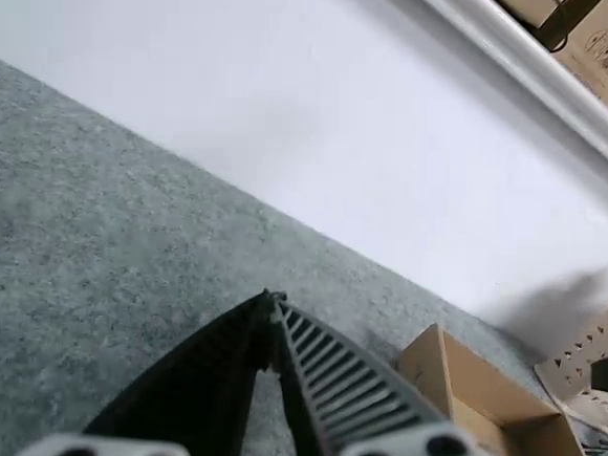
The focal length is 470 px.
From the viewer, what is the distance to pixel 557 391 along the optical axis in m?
0.564

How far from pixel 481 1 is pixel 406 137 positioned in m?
0.132

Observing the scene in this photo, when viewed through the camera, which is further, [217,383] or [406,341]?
[406,341]

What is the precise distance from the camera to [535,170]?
513 millimetres

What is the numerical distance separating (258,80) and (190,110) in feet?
0.223

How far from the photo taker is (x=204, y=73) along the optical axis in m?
0.416

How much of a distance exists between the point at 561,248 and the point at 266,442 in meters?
0.469

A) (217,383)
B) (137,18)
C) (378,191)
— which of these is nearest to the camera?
(217,383)

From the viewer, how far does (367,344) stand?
15.79 inches

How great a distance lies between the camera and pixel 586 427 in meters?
0.560

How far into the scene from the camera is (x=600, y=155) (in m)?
0.515

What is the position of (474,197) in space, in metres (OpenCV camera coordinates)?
(0.186, -0.033, 0.521)

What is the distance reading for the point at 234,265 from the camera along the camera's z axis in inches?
14.51

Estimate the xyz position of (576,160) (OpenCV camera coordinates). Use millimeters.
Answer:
(292, -72, 514)

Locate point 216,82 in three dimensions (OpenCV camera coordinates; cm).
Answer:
(-7.8, -12.9, 42.1)

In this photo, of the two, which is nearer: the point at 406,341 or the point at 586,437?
the point at 406,341

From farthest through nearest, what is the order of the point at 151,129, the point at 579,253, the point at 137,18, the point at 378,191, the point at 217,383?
the point at 579,253 → the point at 378,191 → the point at 151,129 → the point at 137,18 → the point at 217,383

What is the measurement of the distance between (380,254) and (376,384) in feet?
1.496

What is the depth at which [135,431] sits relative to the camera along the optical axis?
0.269ft

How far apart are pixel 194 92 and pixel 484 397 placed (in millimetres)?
372

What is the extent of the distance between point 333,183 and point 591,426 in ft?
1.409

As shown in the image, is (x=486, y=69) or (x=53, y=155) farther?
(x=486, y=69)

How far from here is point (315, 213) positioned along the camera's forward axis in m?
0.506
